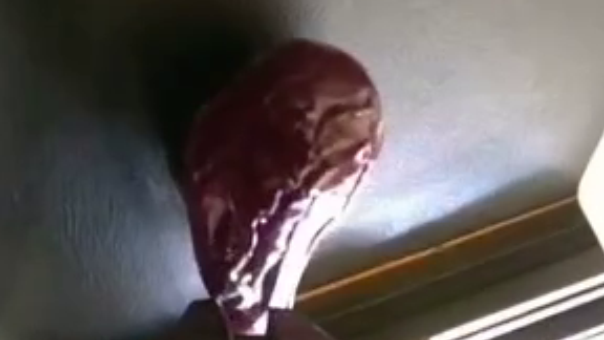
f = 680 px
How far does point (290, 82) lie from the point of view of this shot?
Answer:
Somewhere near 0.086 m.
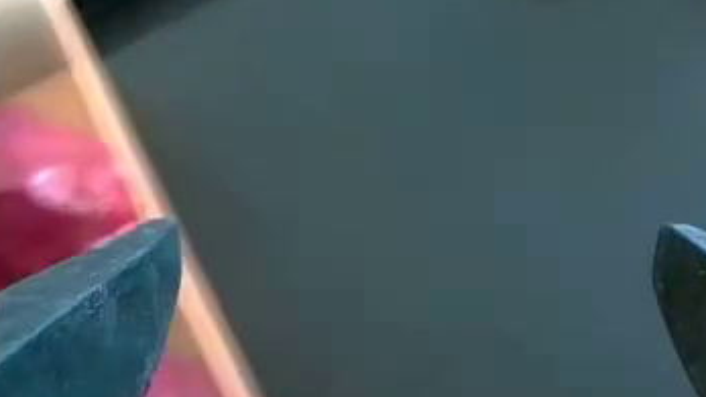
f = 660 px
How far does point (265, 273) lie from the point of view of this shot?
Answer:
Somewhere near 0.264 m.
